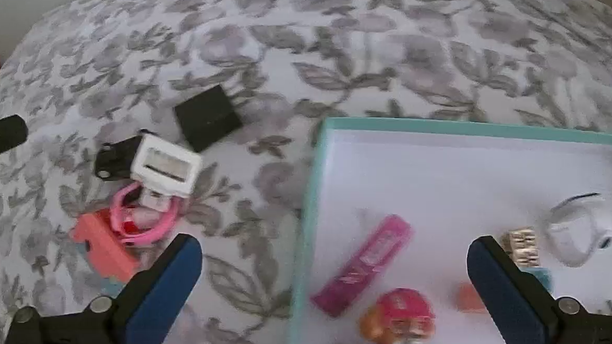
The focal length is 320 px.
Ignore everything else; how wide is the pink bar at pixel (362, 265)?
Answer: 0.8 inches
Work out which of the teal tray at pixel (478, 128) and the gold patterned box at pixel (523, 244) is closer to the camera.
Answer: the gold patterned box
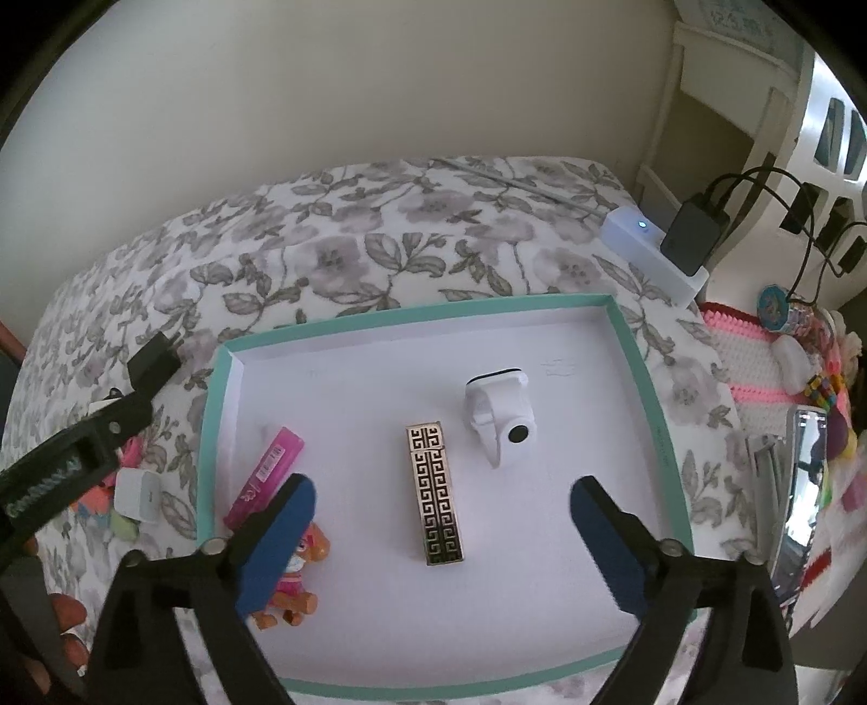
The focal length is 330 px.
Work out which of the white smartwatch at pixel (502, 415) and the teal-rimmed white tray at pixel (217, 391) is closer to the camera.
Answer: the white smartwatch
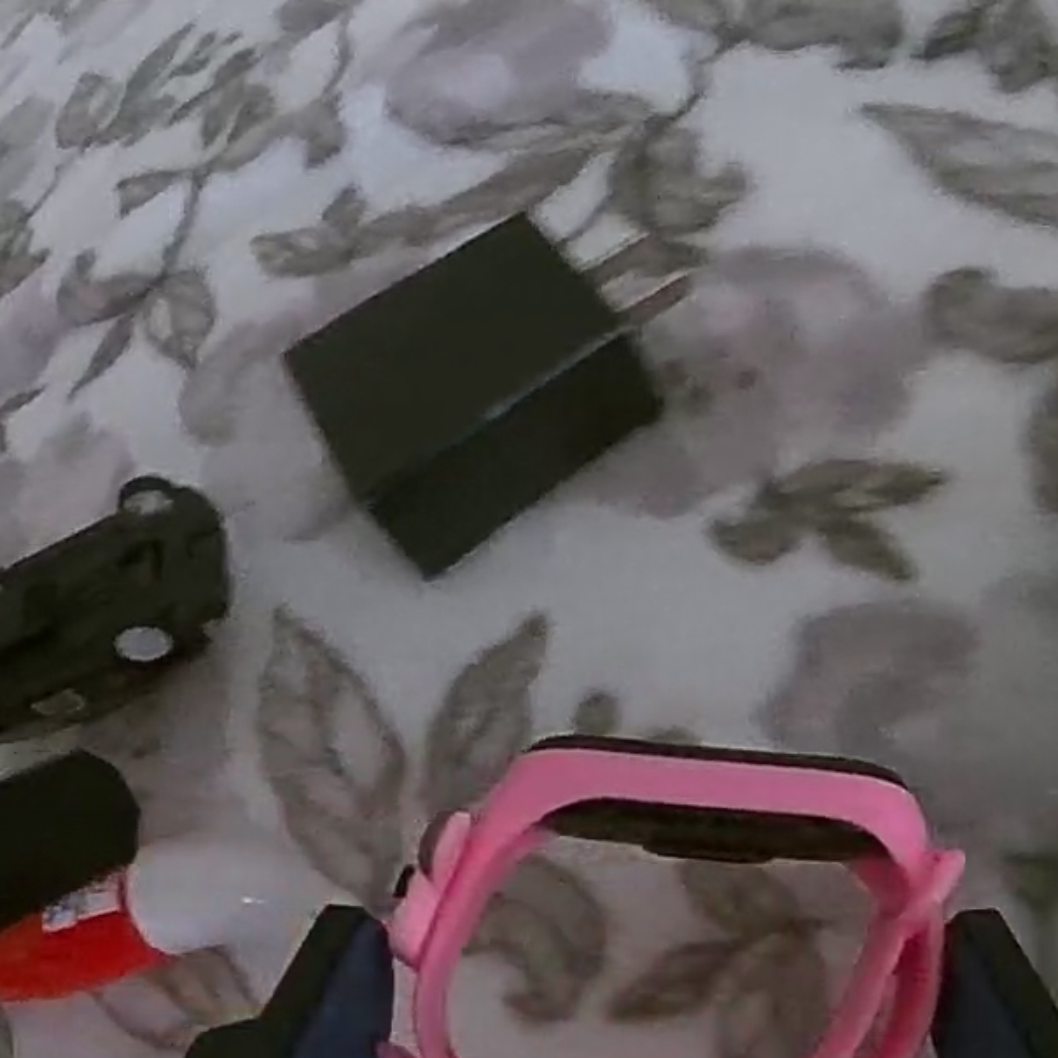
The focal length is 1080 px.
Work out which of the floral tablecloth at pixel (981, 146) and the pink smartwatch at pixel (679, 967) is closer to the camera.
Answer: the pink smartwatch
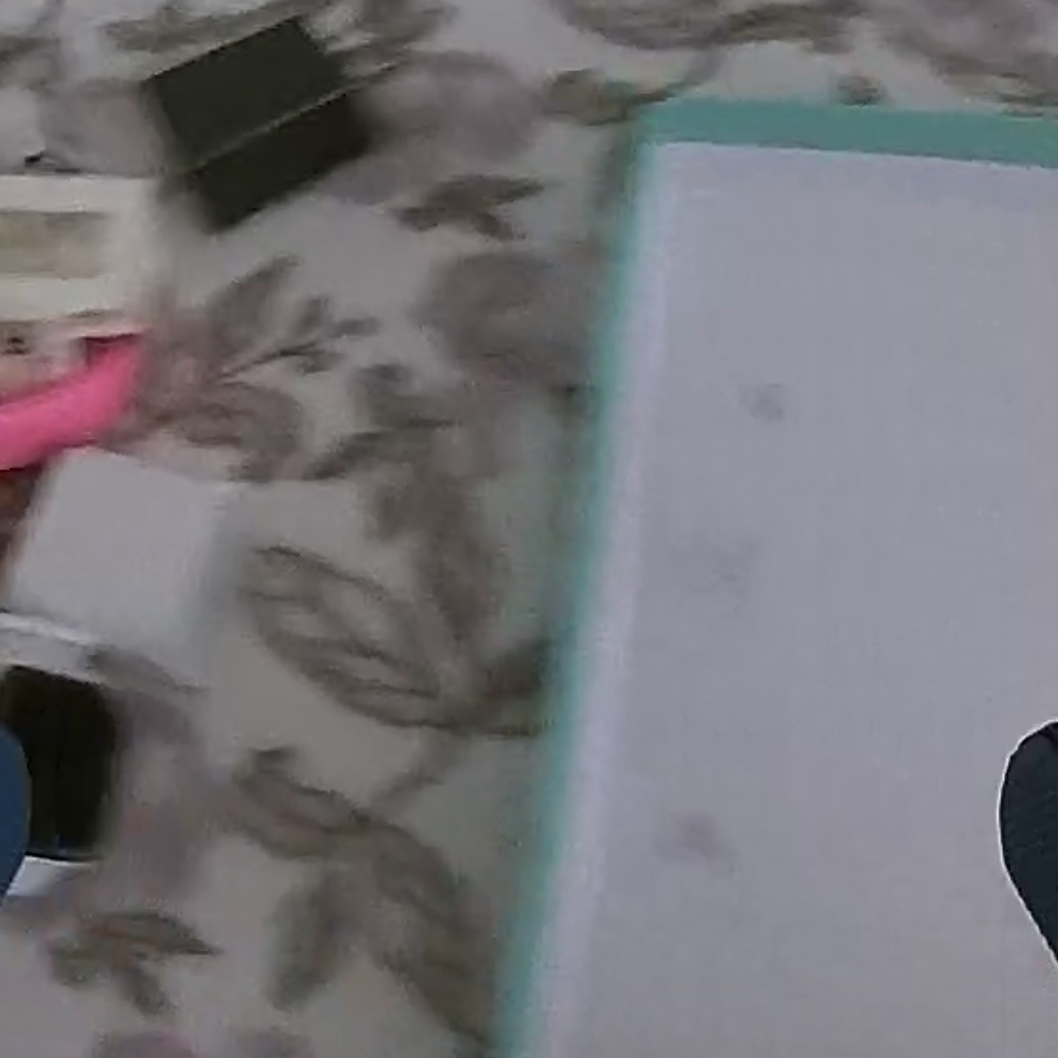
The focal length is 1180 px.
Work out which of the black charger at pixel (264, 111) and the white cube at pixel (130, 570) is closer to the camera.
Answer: the white cube
